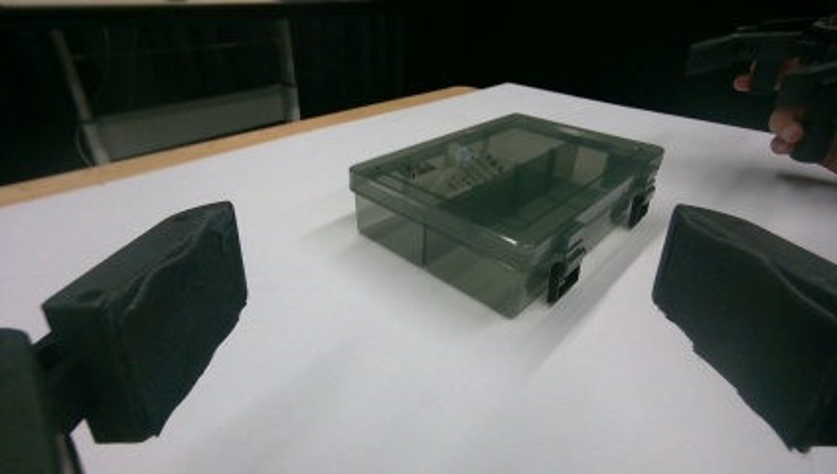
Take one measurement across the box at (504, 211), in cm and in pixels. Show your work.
Real span: about 17.2 cm
Edges: (350, 175), (606, 236)
Apparent span = sqrt((606 - 350)^2 + (236 - 175)^2) = 263 px
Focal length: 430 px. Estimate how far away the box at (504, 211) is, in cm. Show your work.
Depth = focal length * real span / apparent span = 430 * 17.2 / 263 = 28.1 cm
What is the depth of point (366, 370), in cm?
19.2
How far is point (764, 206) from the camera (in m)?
0.350
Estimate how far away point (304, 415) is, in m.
0.171
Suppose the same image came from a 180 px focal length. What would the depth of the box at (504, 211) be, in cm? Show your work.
Depth = focal length * real span / apparent span = 180 * 17.2 / 263 = 11.8 cm
